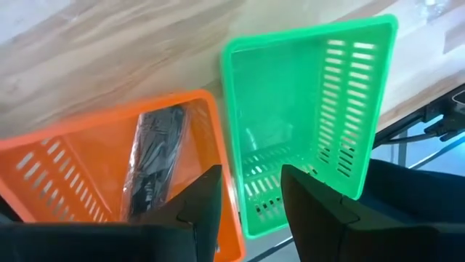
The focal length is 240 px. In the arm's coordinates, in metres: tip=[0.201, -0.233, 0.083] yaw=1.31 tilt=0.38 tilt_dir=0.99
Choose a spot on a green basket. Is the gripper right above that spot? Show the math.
Green basket: at (305, 109)
Where the gripper would land: (228, 138)
Gap right in the image ≈ 0.096 m
Gap up in the image ≈ -0.014 m (measured in the arm's xy plane; from this camera angle, the point appears above the landing spot)
Image right, in the arm's axes = (cos(yaw), sin(yaw)) = (cos(1.31), sin(1.31)) = (0.258, 0.966)
Image up, in the arm's axes = (-sin(yaw), cos(yaw)) = (-0.966, 0.258)
Move = gap right × image right + gap up × image up = 0.096 × (0.258, 0.966) + (-0.014) × (-0.966, 0.258) = (0.038, 0.089) m
Goal = tip + move = (0.201, -0.233) + (0.038, 0.089) = (0.239, -0.144) m
Distance to move = √(0.038² + 0.089²) = 0.097 m
Lined up (within 0.02 m)? 0.097 ≥ 0.02, so no
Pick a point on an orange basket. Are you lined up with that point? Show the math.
Orange basket: at (88, 160)
Where the gripper would land: (228, 138)
Gap right in the image ≈ -0.091 m
Gap up in the image ≈ -0.030 m
Image right, in the arm's axes = (cos(yaw), sin(yaw)) = (cos(1.31), sin(1.31)) = (0.258, 0.966)
Image up, in the arm's axes = (-sin(yaw), cos(yaw)) = (-0.966, 0.258)
Move = gap right × image right + gap up × image up = -0.091 × (0.258, 0.966) + (-0.030) × (-0.966, 0.258) = (0.006, -0.096) m
Goal = tip + move = (0.201, -0.233) + (0.006, -0.096) = (0.207, -0.329) m
Distance to move = √(0.006² + (-0.096)²) = 0.096 m
Lined up (within 0.02 m)? 0.096 ≥ 0.02, so no
